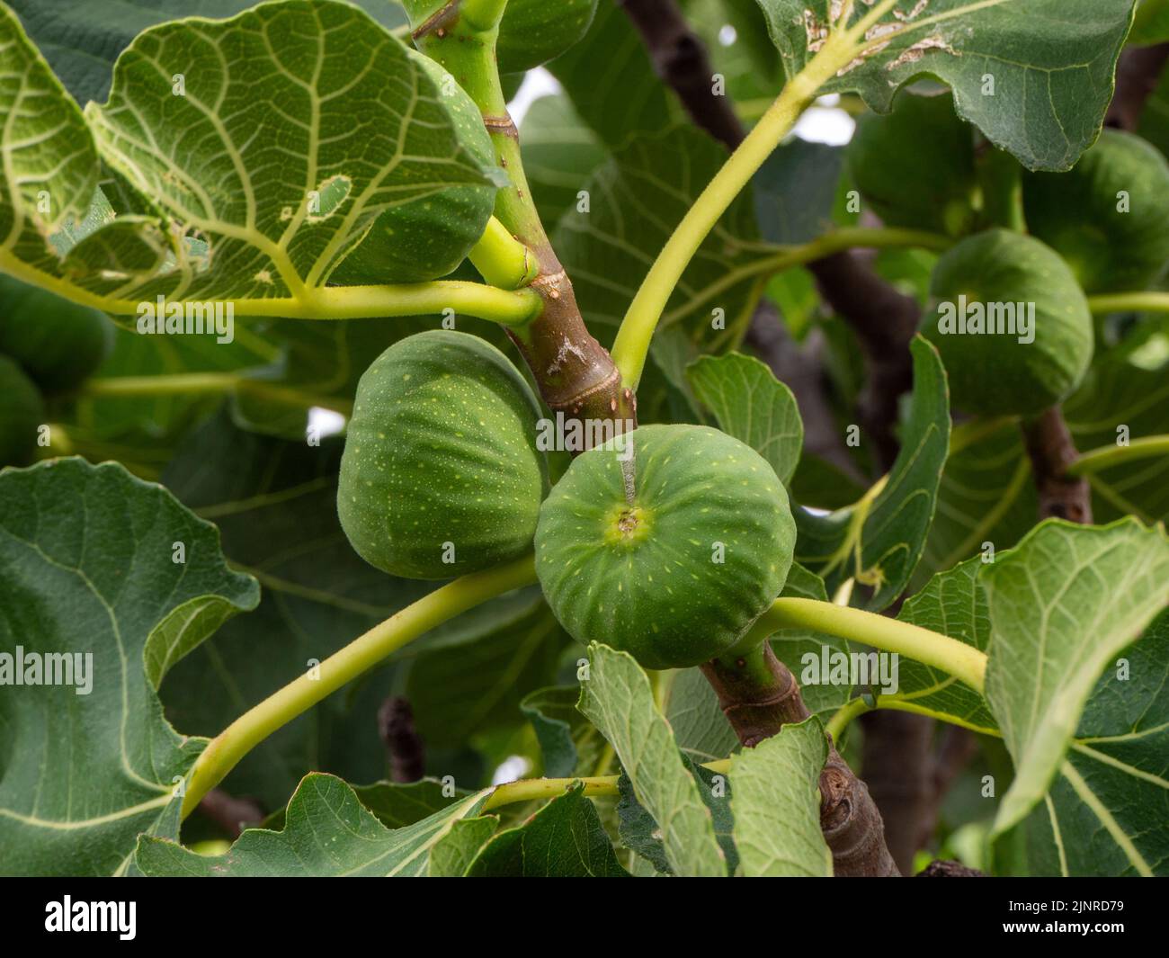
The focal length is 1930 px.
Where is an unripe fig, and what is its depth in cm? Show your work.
Pixel: (664, 544)
Edges: (540, 584), (788, 506)
Size in the image = sqrt((788 - 540)**2 + (584 - 506)**2) = 260 px
Real size ~ 4.3 cm
Distance = focal length * real size / size in the image = 1930 * 4.3 / 260 = 31.9 cm
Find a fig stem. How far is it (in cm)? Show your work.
Pixel: (728, 190)
Edges: (612, 358), (883, 0)
Size in the image = sqrt((883 - 612)**2 + (358 - 0)**2) = 449 px
Real size ~ 8.5 cm
Distance = focal length * real size / size in the image = 1930 * 8.5 / 449 = 36.5 cm
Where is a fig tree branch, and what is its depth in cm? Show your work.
Pixel: (347, 668)
Edges: (186, 783), (530, 556)
Size in the image = sqrt((530 - 186)**2 + (783 - 556)**2) = 412 px
Real size ~ 7.5 cm
Distance = focal length * real size / size in the image = 1930 * 7.5 / 412 = 35.1 cm
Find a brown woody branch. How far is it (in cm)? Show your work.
Pixel: (836, 775)
Edges: (721, 661), (889, 876)
Size in the image = sqrt((889 - 721)**2 + (876 - 661)**2) = 273 px
Real size ~ 4.9 cm
Distance = focal length * real size / size in the image = 1930 * 4.9 / 273 = 34.6 cm
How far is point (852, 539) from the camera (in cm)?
44.2
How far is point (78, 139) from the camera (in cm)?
30.2
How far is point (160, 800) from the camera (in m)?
0.362
